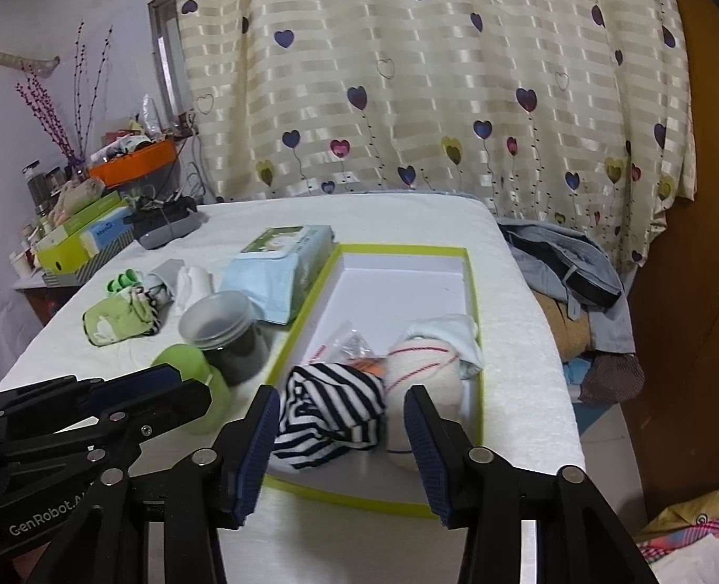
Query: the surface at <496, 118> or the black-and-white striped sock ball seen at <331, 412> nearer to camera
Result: the black-and-white striped sock ball seen at <331, 412>
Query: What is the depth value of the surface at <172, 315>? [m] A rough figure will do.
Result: 0.37 meters
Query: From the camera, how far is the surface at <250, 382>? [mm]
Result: 268 millimeters
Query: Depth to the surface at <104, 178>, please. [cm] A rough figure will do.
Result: 71 centimeters
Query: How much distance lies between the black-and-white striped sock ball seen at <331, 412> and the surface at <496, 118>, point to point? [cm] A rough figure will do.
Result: 75 centimeters
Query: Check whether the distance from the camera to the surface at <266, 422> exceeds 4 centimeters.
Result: yes
